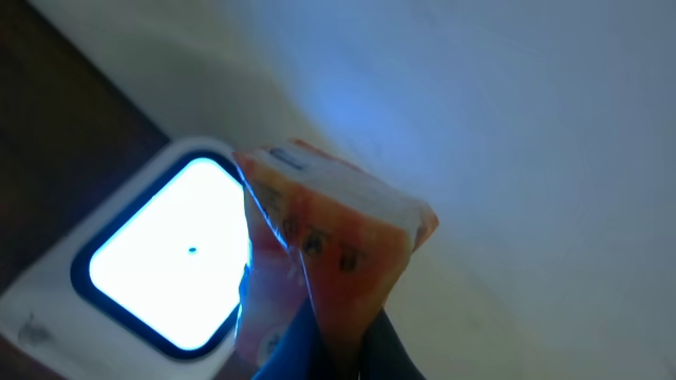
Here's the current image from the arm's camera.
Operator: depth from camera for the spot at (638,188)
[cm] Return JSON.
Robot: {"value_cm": 13.9}
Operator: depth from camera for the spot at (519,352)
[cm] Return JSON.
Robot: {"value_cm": 23.2}
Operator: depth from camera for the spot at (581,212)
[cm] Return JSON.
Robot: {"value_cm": 15.6}
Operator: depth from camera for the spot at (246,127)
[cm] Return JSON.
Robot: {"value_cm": 21.9}
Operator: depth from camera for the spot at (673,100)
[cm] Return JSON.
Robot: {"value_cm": 11.9}
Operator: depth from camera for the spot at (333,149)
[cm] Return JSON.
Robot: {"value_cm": 19.9}
